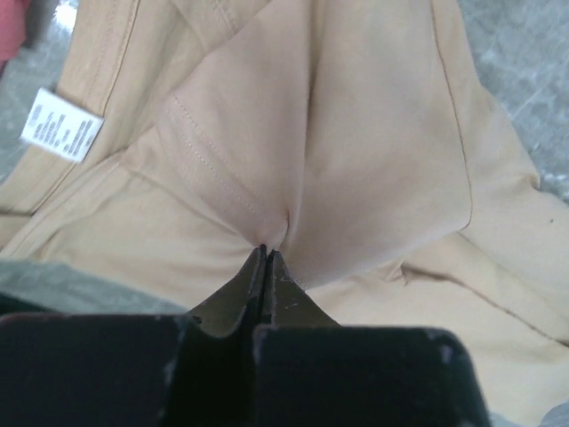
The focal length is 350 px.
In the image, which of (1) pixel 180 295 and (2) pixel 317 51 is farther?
(1) pixel 180 295

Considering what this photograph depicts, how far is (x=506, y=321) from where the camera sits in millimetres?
346

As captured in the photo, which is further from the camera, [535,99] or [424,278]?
[424,278]

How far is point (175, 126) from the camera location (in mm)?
175

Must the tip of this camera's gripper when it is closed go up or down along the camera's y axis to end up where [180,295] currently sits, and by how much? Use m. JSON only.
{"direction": "down", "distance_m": 0.045}

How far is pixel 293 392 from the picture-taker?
0.030 m

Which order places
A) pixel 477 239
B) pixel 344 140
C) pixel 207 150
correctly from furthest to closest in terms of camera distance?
1. pixel 477 239
2. pixel 344 140
3. pixel 207 150

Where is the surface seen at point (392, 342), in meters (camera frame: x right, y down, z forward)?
(0.010, 0.012, 0.032)

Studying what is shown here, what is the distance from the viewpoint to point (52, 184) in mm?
203

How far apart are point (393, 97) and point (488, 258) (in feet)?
0.598

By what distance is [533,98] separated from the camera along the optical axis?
21.8 centimetres

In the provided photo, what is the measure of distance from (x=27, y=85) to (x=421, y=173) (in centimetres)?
22.4

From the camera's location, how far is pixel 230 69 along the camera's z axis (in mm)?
174

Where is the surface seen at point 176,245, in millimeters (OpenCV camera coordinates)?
(-75, 21, 244)

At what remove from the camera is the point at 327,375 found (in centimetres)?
3.1

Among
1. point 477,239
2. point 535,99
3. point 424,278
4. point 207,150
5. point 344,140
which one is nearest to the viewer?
point 207,150

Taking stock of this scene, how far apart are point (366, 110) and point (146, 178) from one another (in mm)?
131

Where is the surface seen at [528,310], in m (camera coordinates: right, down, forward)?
(0.245, 0.095, 0.344)

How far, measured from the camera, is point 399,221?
0.712ft

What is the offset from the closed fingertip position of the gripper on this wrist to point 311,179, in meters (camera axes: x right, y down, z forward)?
(0.022, -0.039, 0.052)

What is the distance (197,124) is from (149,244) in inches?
4.15

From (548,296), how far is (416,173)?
235 millimetres

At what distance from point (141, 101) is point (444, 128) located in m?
0.176

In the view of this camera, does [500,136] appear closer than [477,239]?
Yes

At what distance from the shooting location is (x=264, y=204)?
180 mm

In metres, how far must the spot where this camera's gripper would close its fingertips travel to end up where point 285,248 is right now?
0.037

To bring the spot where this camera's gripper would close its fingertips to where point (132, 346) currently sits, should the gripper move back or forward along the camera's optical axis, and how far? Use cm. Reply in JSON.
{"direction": "back", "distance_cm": 11.7}
